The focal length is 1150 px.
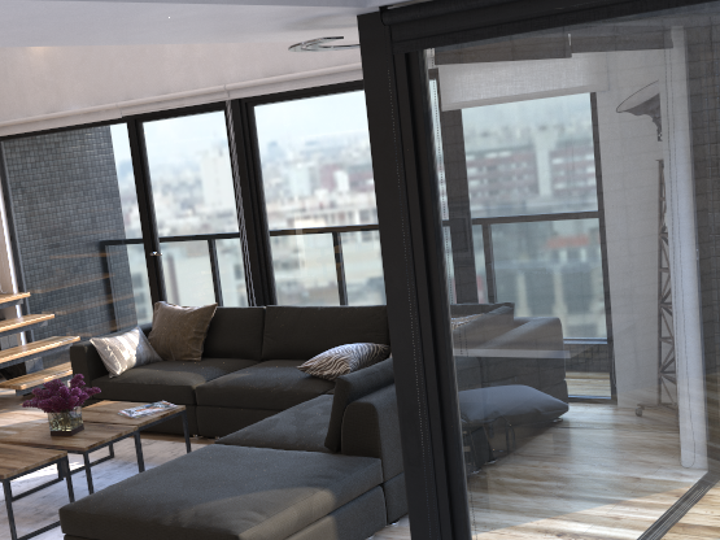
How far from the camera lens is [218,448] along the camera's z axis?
533cm

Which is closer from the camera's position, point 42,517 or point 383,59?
point 383,59

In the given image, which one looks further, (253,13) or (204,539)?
(204,539)

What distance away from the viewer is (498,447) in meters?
3.13

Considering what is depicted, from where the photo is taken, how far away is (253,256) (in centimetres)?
808

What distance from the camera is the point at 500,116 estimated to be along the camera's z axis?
2980 millimetres

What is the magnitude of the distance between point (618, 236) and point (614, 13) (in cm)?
53

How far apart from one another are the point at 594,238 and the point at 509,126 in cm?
36

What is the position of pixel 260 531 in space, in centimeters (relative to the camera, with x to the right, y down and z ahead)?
(-37, 98, 427)

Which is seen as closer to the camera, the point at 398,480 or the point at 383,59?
the point at 383,59

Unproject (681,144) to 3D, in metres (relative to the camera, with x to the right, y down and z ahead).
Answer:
(0.74, -0.29, 2.75)

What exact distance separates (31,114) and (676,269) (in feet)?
23.6

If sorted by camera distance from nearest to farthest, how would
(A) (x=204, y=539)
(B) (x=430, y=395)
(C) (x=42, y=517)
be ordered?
(B) (x=430, y=395)
(A) (x=204, y=539)
(C) (x=42, y=517)

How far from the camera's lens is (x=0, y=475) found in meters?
5.27

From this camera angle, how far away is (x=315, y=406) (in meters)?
5.88

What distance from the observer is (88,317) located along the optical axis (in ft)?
30.1

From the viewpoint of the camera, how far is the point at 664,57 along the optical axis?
2738 mm

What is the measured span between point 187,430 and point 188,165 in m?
2.61

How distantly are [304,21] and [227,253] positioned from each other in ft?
17.3

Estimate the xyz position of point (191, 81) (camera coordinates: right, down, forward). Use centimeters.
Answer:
(-118, -132, 809)

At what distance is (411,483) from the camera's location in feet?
10.7

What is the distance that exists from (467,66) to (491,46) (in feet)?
0.27

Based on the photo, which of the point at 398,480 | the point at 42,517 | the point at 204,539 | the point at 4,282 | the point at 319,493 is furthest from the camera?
the point at 4,282
